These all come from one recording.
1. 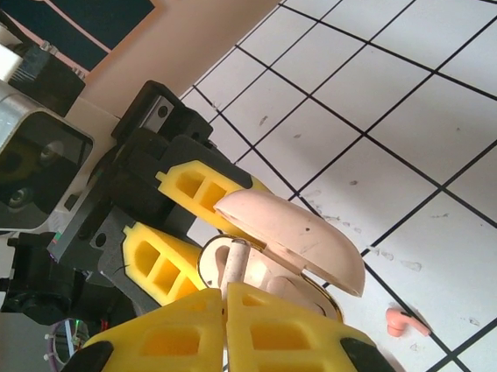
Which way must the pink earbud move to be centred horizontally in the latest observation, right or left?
left
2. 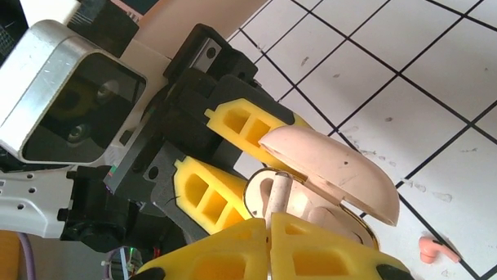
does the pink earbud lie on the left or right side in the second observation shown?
right
